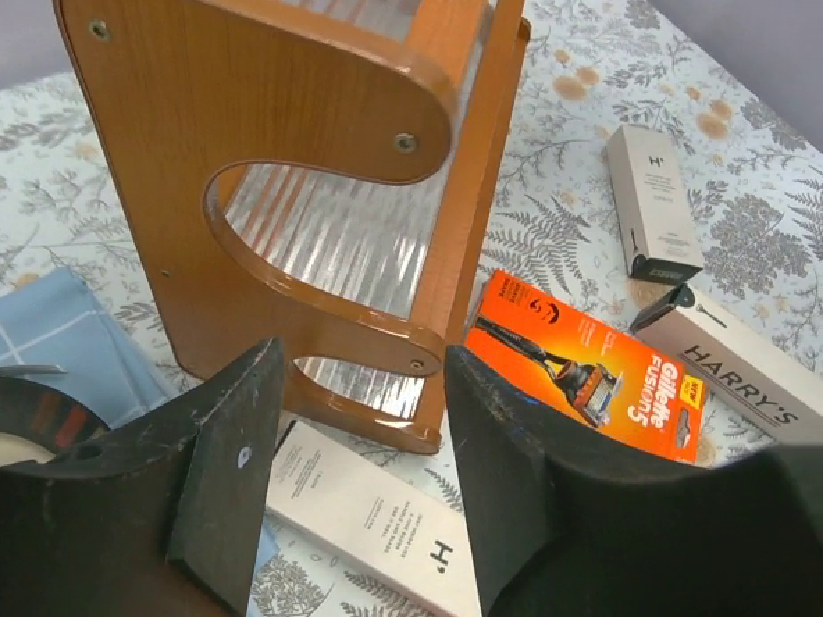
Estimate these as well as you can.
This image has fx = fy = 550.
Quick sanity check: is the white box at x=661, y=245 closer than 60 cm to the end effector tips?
Yep.
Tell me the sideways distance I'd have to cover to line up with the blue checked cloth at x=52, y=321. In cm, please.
22 cm left.
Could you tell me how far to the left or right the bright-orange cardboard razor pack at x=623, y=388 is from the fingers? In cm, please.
20 cm right.
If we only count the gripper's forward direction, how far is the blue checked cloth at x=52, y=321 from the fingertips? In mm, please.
143 mm.
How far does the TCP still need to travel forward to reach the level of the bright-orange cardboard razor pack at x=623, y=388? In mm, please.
133 mm.
